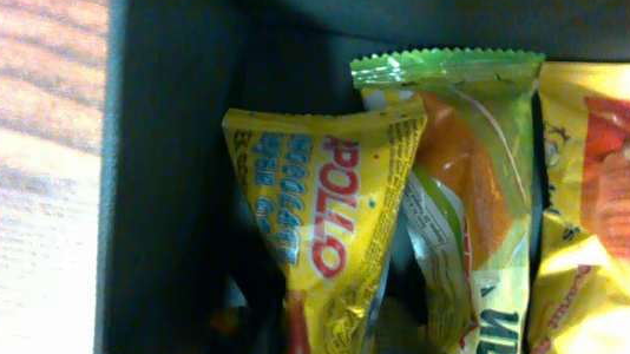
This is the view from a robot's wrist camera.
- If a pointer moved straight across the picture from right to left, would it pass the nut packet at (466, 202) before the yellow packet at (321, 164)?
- yes
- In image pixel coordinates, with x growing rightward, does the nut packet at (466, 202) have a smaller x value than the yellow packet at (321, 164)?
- no
